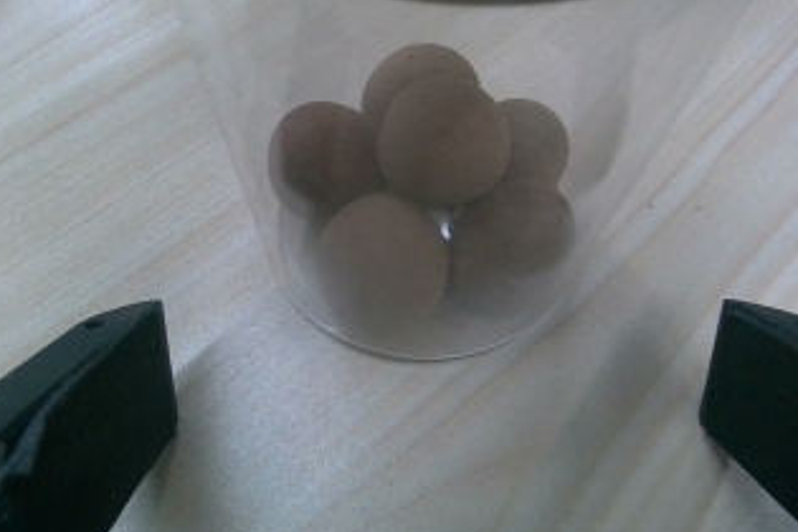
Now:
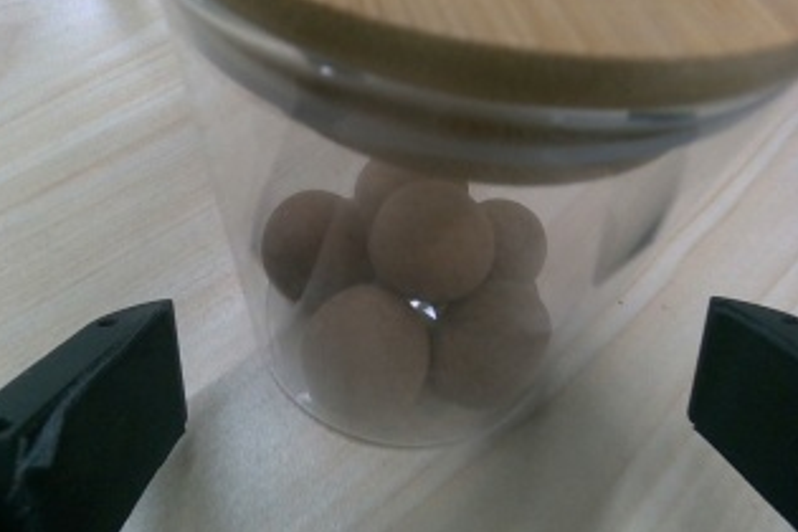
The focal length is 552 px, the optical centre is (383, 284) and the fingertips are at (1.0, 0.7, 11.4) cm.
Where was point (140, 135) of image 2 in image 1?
[139, 71]
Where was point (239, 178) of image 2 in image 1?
[241, 100]
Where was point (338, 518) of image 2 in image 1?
[363, 433]
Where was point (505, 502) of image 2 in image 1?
[534, 411]
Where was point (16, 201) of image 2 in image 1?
[22, 145]
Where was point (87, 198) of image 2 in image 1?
[91, 137]
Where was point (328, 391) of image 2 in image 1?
[345, 309]
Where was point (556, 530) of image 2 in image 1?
[589, 436]
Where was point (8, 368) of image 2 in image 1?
[27, 306]
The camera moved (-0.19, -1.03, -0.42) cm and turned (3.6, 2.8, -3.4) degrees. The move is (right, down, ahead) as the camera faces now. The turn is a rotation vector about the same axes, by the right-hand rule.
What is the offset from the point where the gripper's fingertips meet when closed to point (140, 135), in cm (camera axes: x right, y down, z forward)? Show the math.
In image 1: (139, 71)
Lens distortion: small
Corrected for the turn = (139, 71) rotated by (-3.6, -2.8, 3.4) degrees = (124, 91)
Disparity in y = 91 − 135 = -44 px
Pixels from centre = 91 − 284 = -193 px
Depth = (focal length × move down − pixels from centre × move ahead) / disparity = (552 × (-1.03) − (-193) × (-0.42)) / (-44) = (-568.56 − 81.06) / (-44) = -649.62 / (-44) = 14.8 cm
Right of the camera = (x − centre x) × depth / focal length = (140 − 383) × 14.8 / 552 = -6.5 cm
Down from the camera = (y − centre y) × depth / focal length = (135 − 284) × 14.8 / 552 = -4.0 cm
Offset = (right, down, depth) − fingertips = (-6.5, -4.0, 14.8) − (1.0, 0.7, 11.4) = (-7.5, -4.7, 3.4) cm
If I closed now, would that point be between the fingertips? no
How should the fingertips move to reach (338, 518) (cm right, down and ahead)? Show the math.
In image 1: (363, 433)
Lens distortion: small
Corrected for the turn = (363, 433) rotated by (-3.6, -2.8, 3.4) degrees = (325, 469)
Disparity in y = 469 − 518 = -49 px
Pixels from centre = 469 − 284 = 185 px
Depth = (focal length × move down − pixels from centre × move ahead) / disparity = (552 × (-1.03) − 185 × (-0.42)) / (-49) = (-568.56 − (-77.7)) / (-49) = -490.86 / (-49) = 10.0 cm
Right of the camera = (x − centre x) × depth / focal length = (338 − 383) × 10.0 / 552 = -0.8 cm
Down from the camera = (y − centre y) × depth / focal length = (518 − 284) × 10.0 / 552 = 4.2 cm
Offset = (right, down, depth) − fingertips = (-0.8, 4.2, 10.0) − (1.0, 0.7, 11.4) = (-1.8, 3.5, -1.4) cm
If I closed now, would that point be between the fingertips? no
